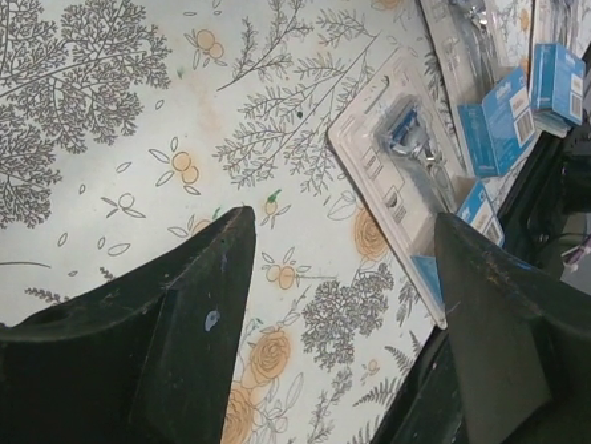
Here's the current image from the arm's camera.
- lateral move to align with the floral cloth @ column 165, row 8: left by 8 centimetres
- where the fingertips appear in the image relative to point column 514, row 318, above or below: above
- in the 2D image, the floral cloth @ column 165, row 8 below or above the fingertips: above
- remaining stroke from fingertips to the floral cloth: 12 centimetres
